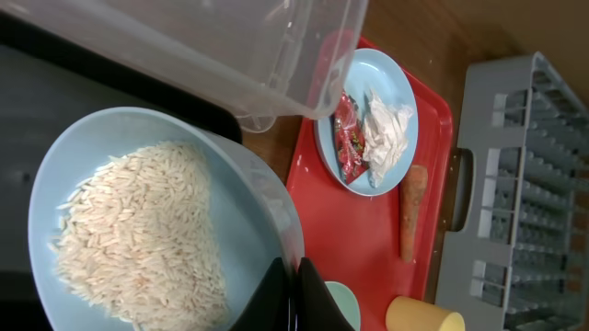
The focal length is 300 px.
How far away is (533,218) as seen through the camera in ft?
1.81

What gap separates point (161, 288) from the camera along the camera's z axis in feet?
0.38

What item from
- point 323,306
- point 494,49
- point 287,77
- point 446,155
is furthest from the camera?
point 494,49

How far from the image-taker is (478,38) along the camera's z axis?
0.56 metres

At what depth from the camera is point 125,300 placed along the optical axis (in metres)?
0.12

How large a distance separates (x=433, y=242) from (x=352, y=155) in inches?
9.09

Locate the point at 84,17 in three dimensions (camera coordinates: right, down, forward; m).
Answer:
(-0.109, -0.077, 0.153)

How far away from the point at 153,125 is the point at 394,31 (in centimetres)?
41.8

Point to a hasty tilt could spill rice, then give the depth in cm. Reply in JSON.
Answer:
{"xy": [139, 233], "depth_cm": 11.7}

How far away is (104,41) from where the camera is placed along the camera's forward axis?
0.574 ft

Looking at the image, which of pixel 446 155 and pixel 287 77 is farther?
pixel 446 155

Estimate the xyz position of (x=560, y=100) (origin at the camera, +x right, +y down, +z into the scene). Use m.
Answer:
(0.551, -0.137, 0.614)

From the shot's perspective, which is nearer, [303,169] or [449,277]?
[303,169]

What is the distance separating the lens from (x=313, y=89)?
24.6 cm

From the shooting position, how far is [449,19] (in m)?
0.51

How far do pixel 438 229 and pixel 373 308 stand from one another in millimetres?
191

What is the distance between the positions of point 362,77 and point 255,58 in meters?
0.15

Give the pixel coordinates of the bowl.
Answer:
(244, 197)

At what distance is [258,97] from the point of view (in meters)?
0.21
